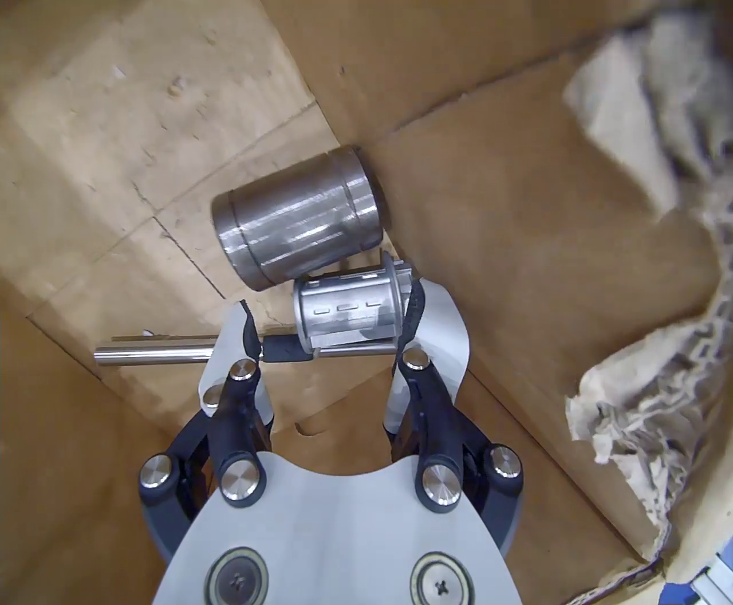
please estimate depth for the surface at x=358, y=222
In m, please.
0.12 m
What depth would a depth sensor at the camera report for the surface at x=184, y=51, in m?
0.12 m
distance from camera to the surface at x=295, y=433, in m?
0.20 m
